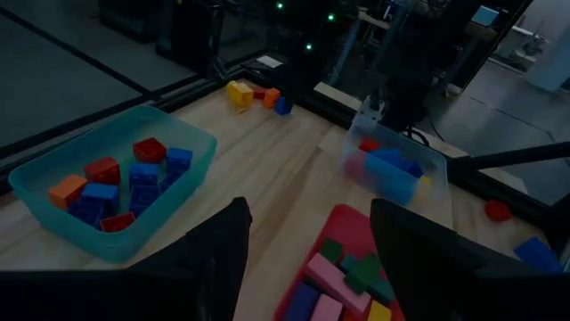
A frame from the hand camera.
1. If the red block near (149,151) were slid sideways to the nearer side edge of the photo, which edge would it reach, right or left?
left
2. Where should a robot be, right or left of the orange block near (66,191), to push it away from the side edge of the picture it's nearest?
left
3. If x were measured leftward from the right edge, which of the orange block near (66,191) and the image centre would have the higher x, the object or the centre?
the object
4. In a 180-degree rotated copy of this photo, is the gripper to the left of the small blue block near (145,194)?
yes
